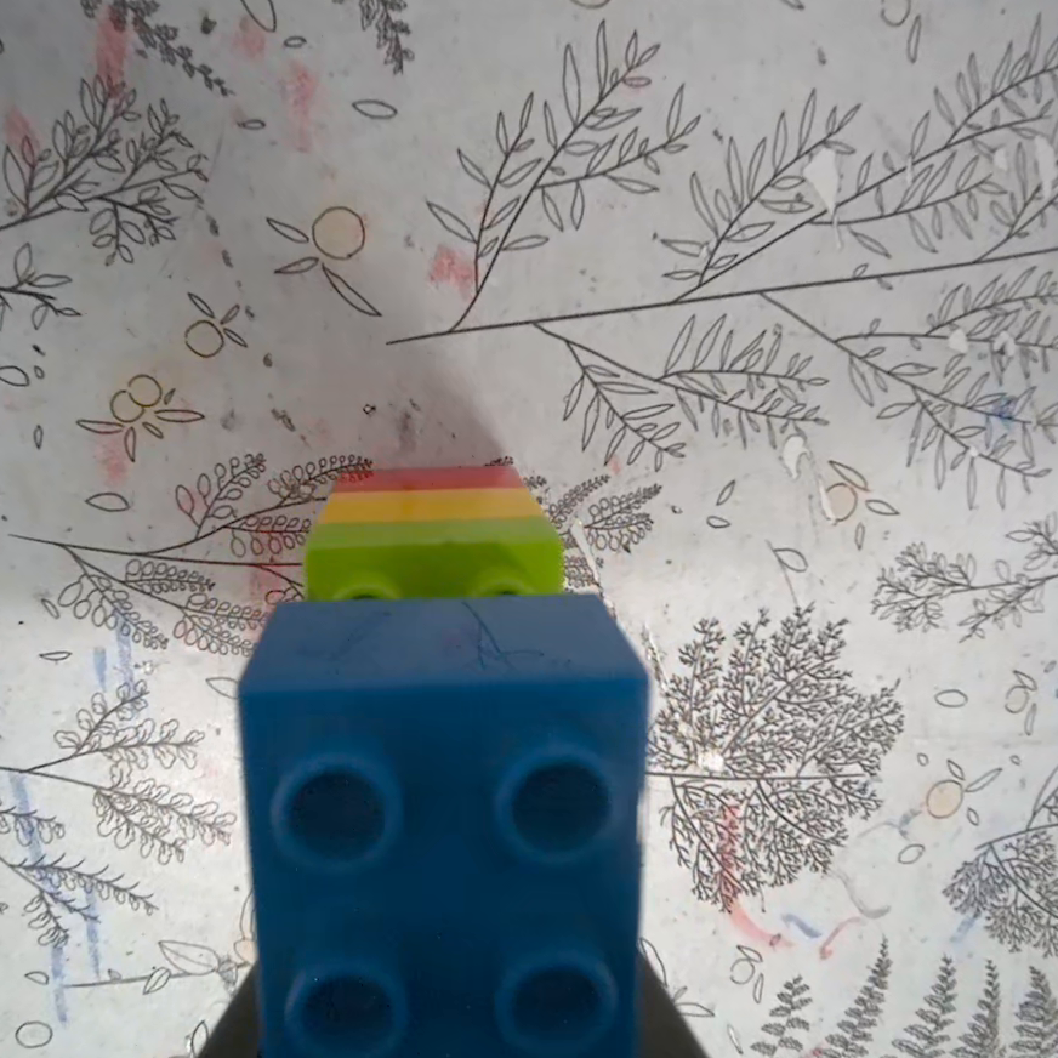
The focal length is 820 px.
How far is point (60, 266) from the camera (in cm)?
13.0
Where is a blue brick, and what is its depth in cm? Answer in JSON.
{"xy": [442, 723], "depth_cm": 6.3}
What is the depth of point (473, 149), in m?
0.137
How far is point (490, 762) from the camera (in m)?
0.064
